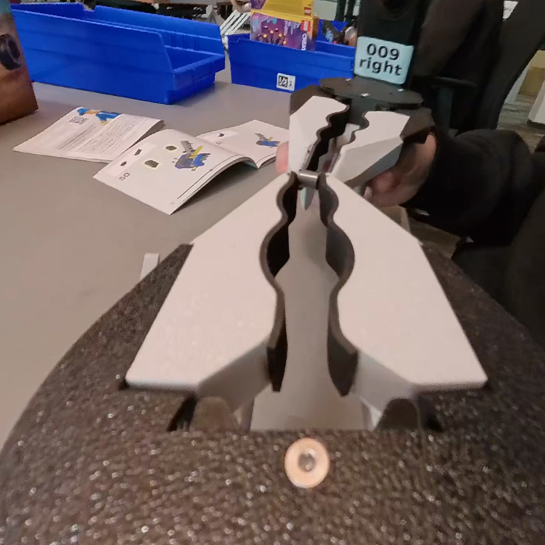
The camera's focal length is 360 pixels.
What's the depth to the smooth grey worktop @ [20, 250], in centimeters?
27.2 cm

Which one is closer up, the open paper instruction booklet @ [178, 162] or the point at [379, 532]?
the point at [379, 532]

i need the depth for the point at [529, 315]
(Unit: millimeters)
196 mm

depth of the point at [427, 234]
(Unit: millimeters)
370 mm

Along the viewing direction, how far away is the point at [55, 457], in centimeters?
6.3 cm

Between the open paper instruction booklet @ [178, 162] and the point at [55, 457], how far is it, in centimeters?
32.7 cm

